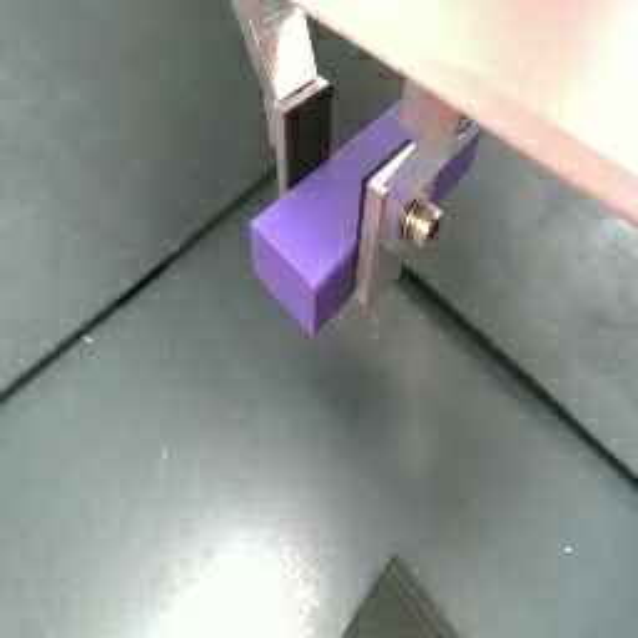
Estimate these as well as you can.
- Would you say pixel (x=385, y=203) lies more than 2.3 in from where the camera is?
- yes
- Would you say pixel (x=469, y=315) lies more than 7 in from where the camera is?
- yes
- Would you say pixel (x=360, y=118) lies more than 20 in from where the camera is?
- no
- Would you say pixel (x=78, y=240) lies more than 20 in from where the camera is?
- no
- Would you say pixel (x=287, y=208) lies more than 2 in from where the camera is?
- yes
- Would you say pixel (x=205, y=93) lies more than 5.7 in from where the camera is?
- yes
